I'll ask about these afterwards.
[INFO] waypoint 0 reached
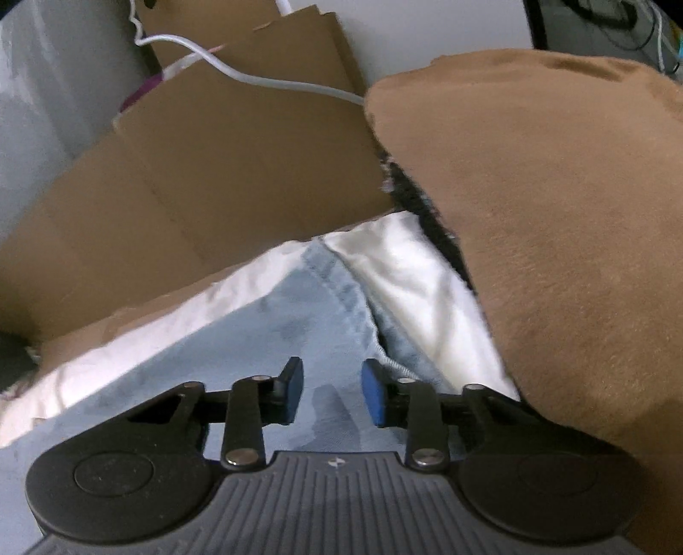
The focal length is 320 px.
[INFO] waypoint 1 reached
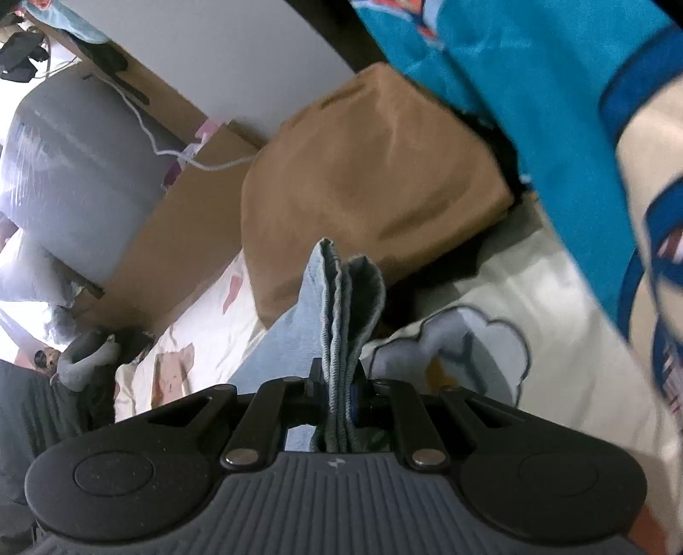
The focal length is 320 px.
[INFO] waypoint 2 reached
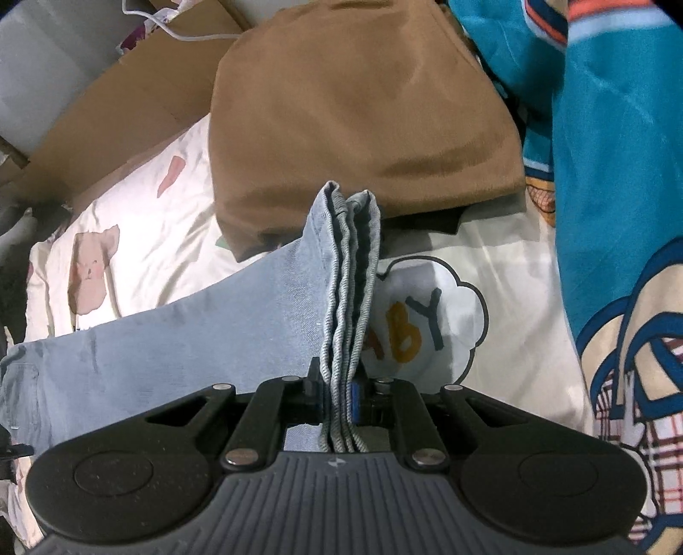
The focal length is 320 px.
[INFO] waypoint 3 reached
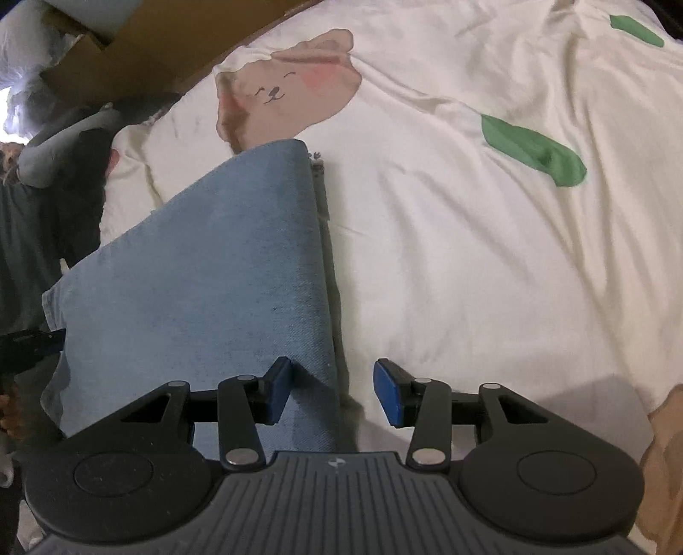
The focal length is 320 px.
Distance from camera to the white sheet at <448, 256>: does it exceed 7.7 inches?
No

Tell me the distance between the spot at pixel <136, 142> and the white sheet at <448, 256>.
~20 inches

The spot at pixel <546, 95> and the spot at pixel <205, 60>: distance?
I get 24 inches.

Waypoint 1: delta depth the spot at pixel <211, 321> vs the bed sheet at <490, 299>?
Depth difference is 13 inches.

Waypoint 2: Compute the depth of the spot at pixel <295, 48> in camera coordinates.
Its depth is about 10 inches.

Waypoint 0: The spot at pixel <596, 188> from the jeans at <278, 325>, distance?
Around 8 inches.

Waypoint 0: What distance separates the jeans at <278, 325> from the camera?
Its depth is about 8 inches.

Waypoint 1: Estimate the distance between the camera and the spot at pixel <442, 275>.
Approximately 11 inches.

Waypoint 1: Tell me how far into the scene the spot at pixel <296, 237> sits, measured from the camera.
Depth: 11 inches.

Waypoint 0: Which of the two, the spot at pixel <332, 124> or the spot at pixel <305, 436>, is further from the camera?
Farther: the spot at pixel <332, 124>

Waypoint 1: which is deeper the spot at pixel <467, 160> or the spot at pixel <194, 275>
The spot at pixel <194, 275>, it's more distant.

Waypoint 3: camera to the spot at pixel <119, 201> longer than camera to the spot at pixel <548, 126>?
Yes

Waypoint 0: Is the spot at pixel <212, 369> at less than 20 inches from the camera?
Yes

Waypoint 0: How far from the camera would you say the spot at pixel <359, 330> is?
That's 7 inches.

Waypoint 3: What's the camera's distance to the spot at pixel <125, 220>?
14 inches from the camera.

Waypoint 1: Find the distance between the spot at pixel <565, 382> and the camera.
The camera is 7 inches from the spot at pixel <565, 382>.

